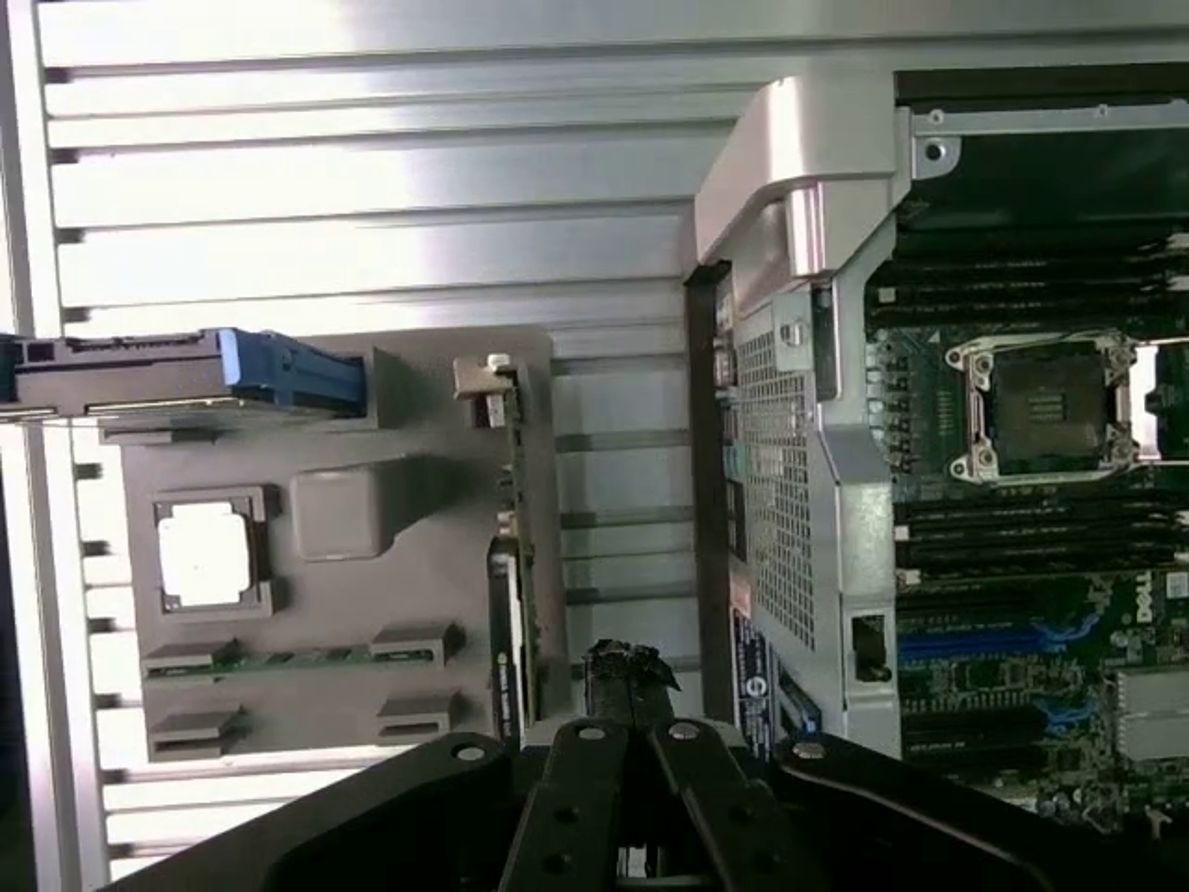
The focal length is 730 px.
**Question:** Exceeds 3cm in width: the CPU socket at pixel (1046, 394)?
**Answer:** yes

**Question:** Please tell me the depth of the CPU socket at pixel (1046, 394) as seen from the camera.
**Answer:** 36.3cm

